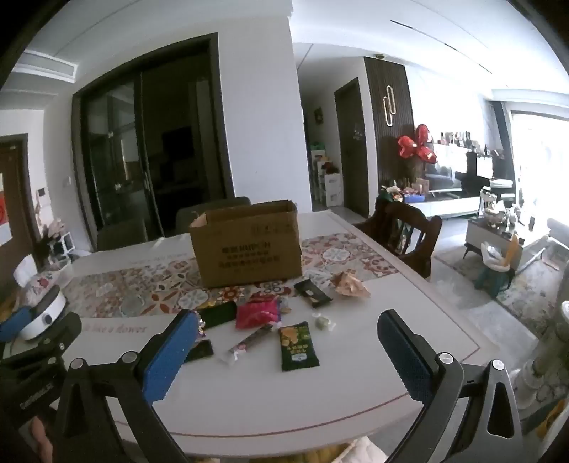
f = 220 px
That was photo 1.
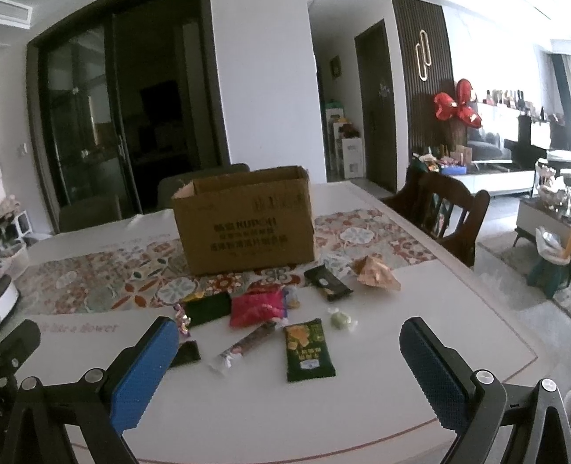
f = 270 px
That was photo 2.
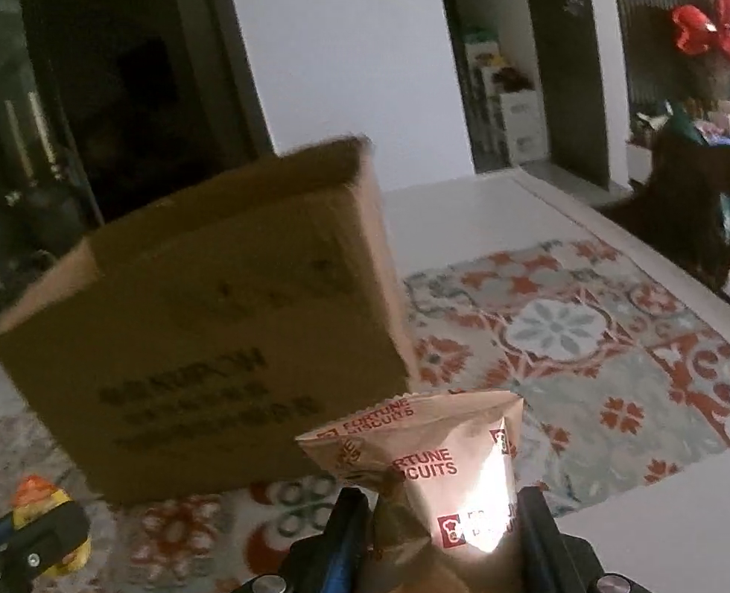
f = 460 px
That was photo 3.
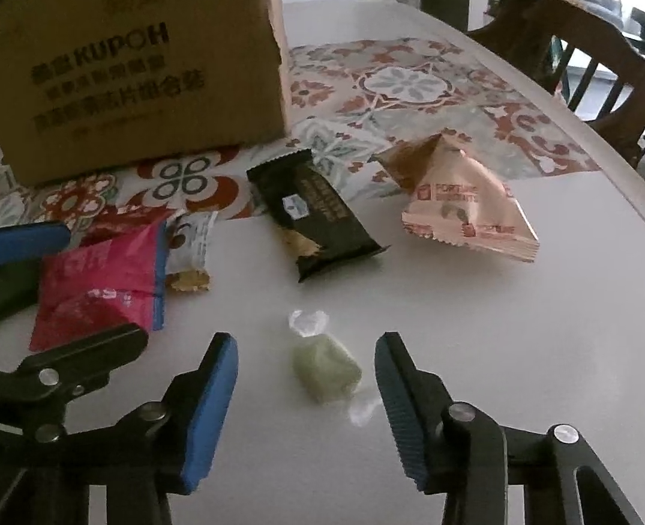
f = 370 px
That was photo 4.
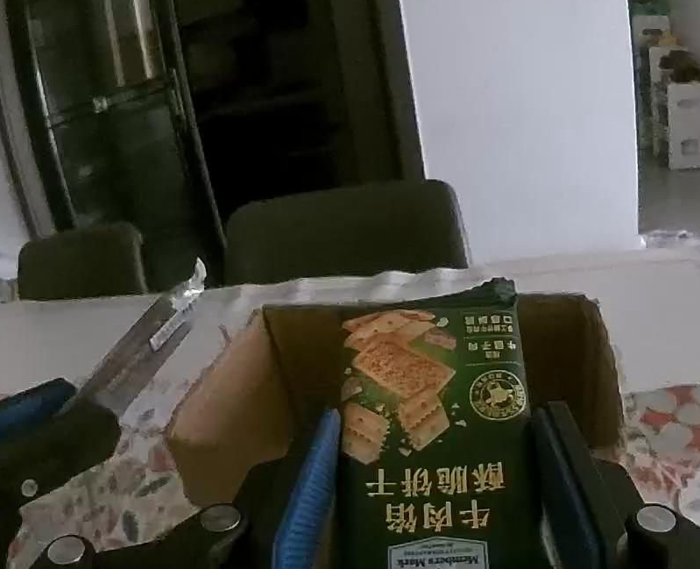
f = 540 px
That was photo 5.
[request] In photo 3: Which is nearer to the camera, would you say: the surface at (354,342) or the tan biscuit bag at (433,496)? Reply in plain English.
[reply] The tan biscuit bag at (433,496).
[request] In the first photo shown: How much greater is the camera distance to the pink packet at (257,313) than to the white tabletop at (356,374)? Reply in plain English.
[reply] It's 4.3 inches deeper.
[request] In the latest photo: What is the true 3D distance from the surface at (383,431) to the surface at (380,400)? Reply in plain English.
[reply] Looks like 0.3 inches.
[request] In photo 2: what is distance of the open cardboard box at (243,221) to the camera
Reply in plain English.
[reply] I'd estimate 17.2 inches.
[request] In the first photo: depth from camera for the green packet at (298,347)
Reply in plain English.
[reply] I'd say 11.6 inches.
